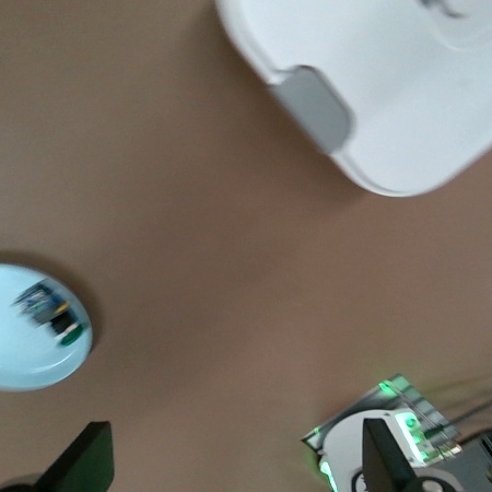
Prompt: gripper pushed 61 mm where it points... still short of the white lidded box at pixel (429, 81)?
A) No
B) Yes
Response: B)

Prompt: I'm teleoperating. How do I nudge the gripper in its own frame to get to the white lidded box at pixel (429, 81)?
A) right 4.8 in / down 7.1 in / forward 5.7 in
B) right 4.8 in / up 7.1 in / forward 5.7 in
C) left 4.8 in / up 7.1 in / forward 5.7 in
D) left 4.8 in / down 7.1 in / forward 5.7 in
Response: B)

